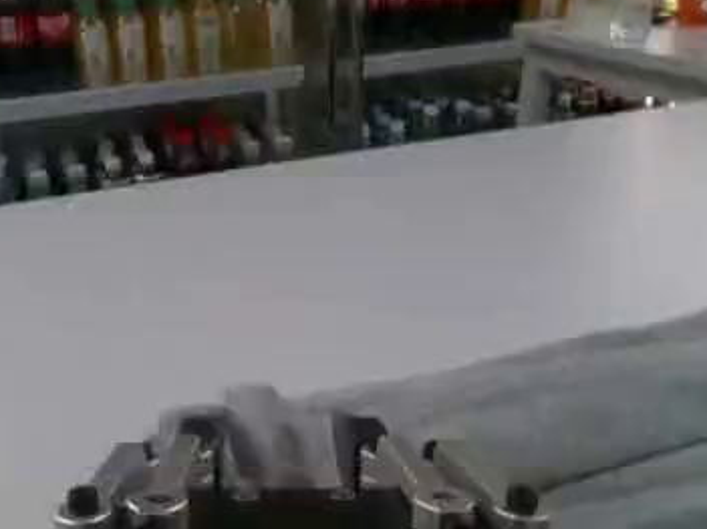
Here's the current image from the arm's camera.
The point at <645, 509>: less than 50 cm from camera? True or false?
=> True
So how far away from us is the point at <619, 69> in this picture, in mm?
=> ~1154 mm
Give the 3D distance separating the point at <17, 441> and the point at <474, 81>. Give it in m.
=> ~1.611 m
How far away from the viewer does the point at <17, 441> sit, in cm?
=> ~27.3 cm
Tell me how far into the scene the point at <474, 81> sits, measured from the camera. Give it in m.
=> ~1.728 m
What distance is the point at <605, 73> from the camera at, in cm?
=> ~117.8 cm
